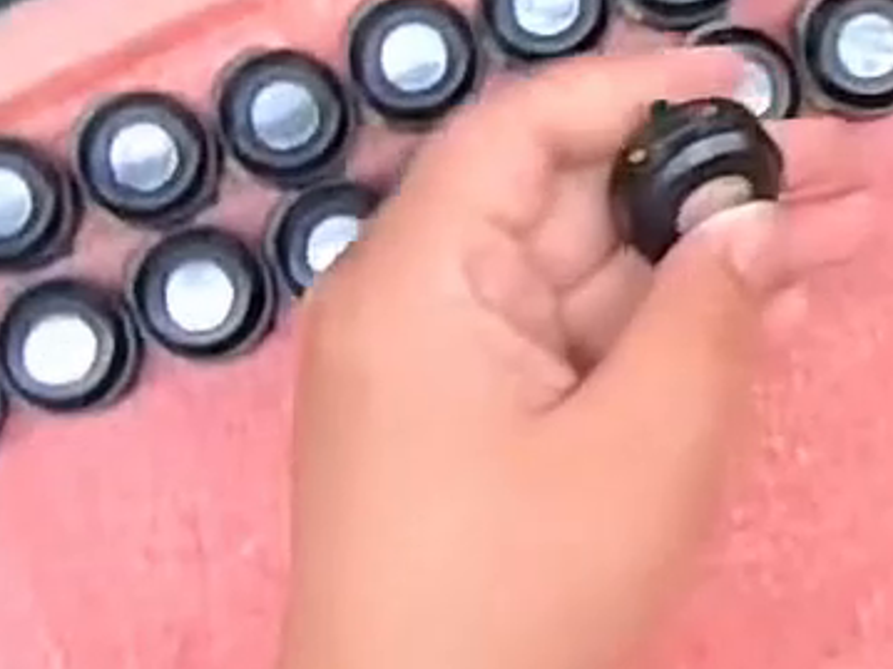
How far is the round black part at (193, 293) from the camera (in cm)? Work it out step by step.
Edge pixels: (131, 293), (272, 293)
True span ≈ 3.0 cm
Span in the image = 272 - 131 = 141 px
Focal length ≈ 1690 px
Depth = focal length · true span / span in the image = 1690 · 3.0 / 141 = 36.0 cm
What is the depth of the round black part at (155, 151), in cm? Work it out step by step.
Edge pixels: (76, 159), (215, 159)
True span ≈ 2.9 cm
Span in the image = 215 - 76 = 139 px
Depth = focal length · true span / span in the image = 1690 · 2.9 / 139 = 35.3 cm
